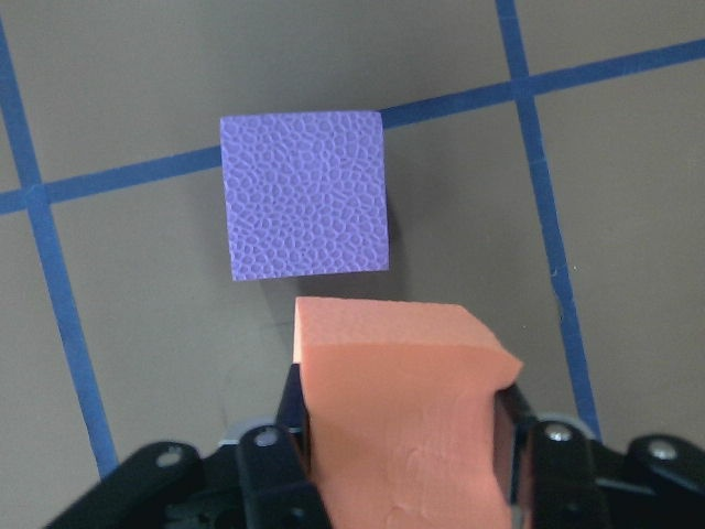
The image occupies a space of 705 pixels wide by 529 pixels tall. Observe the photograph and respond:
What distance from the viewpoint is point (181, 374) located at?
9.84 inches

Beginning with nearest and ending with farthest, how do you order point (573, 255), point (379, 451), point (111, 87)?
point (379, 451) < point (111, 87) < point (573, 255)

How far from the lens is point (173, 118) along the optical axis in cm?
24.3

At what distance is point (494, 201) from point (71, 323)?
0.214 metres

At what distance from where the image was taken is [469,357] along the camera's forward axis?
0.416 ft

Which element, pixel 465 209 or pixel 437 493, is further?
pixel 465 209

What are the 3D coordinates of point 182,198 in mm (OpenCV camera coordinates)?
(-85, -30, 245)

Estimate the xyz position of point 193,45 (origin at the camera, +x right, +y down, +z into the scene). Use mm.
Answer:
(-79, -102, 242)

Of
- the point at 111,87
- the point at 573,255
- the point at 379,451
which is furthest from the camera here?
the point at 573,255

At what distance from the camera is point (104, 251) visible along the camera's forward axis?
0.243 meters

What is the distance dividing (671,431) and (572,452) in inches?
8.63

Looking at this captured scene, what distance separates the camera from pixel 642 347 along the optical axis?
271 mm

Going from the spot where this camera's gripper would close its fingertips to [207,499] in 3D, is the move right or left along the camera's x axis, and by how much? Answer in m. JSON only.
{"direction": "left", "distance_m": 0.041}

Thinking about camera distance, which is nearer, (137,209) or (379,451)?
(379,451)

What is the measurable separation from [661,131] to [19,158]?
31.6 cm

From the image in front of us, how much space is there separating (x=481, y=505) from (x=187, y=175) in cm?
19.1

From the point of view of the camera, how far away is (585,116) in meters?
0.262

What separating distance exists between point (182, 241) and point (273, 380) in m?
0.081

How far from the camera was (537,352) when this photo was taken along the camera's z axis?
0.266 metres

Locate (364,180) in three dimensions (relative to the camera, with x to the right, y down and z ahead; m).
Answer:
(0.001, -0.031, 0.192)

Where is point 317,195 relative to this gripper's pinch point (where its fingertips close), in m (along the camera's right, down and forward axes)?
(-0.028, -0.063, 0.031)

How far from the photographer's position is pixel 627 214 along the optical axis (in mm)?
266

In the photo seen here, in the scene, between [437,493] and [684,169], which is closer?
[437,493]

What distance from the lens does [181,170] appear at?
9.61 inches

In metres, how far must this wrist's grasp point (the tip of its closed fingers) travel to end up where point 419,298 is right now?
0.103

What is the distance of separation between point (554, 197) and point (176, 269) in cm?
19.1

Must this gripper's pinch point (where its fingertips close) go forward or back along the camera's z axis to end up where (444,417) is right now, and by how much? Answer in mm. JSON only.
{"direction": "back", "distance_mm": 33}
